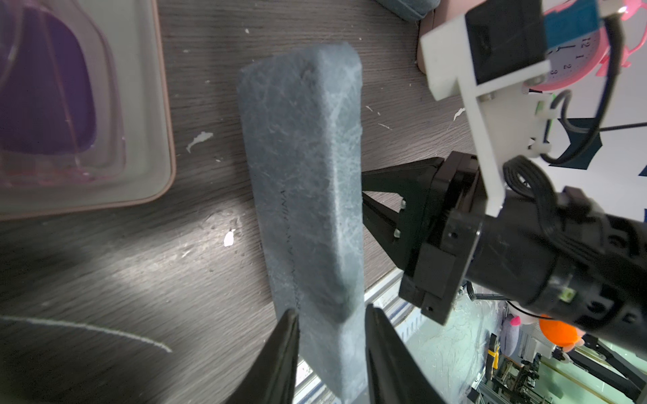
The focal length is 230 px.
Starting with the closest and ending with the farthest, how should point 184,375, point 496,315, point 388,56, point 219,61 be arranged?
1. point 219,61
2. point 184,375
3. point 388,56
4. point 496,315

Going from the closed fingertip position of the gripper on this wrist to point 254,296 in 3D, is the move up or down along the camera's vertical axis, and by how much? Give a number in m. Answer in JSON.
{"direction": "down", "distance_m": 0.020}

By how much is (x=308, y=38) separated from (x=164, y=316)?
18.9 centimetres

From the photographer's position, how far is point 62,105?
0.290ft

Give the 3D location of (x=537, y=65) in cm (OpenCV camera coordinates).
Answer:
(8.5, -4.9, 9.2)

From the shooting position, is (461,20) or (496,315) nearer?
(461,20)

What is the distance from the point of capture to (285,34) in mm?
145

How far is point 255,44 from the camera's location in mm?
135

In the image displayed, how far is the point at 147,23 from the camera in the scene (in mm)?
105

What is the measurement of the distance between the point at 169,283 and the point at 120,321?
27 millimetres

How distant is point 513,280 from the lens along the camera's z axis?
112 millimetres

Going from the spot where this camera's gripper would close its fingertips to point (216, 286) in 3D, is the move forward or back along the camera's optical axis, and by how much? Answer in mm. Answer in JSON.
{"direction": "forward", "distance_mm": 55}

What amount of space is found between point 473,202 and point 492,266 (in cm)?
3.3

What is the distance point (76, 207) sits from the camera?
0.092 metres

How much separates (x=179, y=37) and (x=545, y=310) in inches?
8.67

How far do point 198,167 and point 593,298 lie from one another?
20.1 centimetres

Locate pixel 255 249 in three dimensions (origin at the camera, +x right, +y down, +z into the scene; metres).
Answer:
(-0.052, 0.037, 0.162)

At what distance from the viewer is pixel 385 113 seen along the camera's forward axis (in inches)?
8.46

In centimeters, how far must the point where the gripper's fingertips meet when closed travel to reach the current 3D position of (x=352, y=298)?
1.4

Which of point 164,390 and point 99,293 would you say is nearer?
point 99,293

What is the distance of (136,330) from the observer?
12.7cm

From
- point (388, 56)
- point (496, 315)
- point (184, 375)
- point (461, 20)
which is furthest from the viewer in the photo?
point (496, 315)

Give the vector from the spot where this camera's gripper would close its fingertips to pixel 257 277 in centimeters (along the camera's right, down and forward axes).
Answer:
(-5.2, 0.7, 7.2)

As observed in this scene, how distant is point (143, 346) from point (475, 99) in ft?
0.711

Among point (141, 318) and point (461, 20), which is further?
point (141, 318)

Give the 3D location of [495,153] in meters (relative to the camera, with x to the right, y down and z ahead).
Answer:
(0.081, -0.019, 0.110)

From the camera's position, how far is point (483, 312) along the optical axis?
529 millimetres
